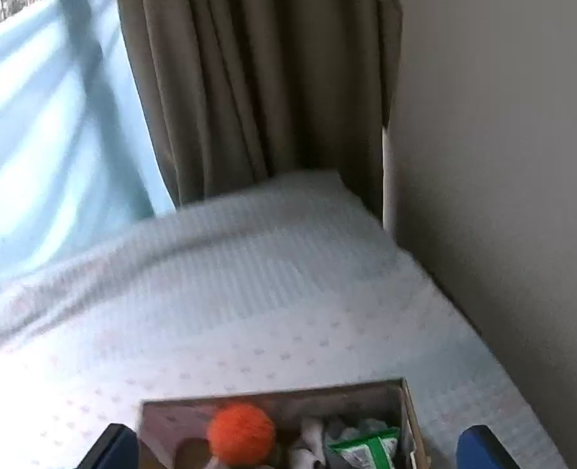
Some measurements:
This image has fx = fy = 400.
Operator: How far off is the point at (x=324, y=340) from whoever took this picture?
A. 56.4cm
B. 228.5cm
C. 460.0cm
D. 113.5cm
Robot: A
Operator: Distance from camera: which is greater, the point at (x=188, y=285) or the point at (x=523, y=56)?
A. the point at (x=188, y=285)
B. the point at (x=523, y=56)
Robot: A
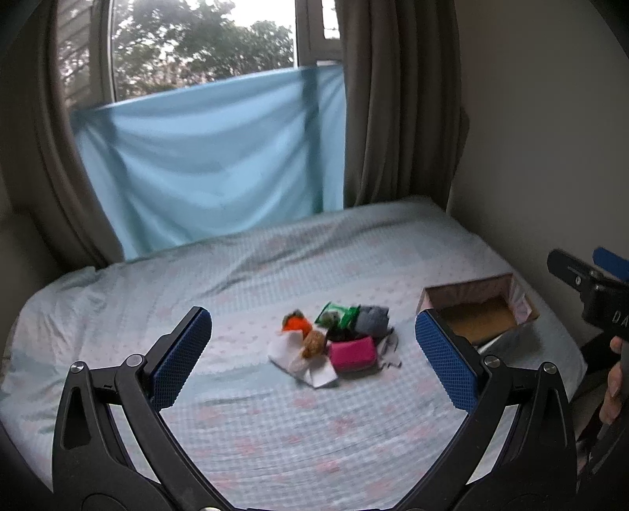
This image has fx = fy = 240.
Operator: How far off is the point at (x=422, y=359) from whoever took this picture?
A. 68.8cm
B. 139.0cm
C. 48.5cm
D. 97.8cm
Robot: C
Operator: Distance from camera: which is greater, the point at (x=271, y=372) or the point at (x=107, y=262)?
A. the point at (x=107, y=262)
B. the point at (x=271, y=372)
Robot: A
